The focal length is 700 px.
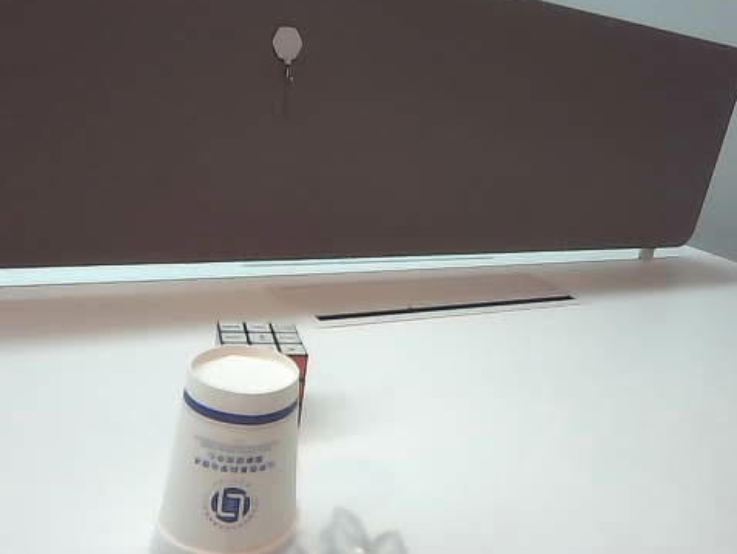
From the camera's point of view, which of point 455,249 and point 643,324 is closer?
point 643,324

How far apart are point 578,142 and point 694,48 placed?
23.5 cm

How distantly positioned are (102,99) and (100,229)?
0.121 m

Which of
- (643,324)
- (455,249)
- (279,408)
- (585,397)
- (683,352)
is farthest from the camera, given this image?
(455,249)

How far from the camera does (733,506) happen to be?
18.73 inches

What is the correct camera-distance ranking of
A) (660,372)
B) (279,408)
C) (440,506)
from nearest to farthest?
(279,408)
(440,506)
(660,372)

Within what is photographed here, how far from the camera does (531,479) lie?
0.475 m

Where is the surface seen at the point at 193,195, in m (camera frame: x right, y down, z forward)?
(-0.177, -0.082, 0.715)

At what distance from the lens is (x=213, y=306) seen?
693mm

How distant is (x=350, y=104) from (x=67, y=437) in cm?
46.4

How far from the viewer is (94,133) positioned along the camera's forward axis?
2.127ft

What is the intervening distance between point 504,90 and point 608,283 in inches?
12.25

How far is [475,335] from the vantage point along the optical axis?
2.338 feet

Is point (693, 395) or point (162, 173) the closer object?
point (693, 395)

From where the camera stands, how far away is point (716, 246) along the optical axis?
1.399 meters

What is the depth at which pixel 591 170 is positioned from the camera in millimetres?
998

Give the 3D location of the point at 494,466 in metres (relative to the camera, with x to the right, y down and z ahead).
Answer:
(0.088, 0.133, 0.484)

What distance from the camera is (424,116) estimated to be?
823mm

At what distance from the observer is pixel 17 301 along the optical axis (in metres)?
0.637

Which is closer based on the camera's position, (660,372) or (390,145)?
(660,372)

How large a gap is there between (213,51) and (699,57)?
727 millimetres

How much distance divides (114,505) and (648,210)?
941mm

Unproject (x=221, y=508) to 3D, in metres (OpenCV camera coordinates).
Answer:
(-0.069, 0.109, 0.327)
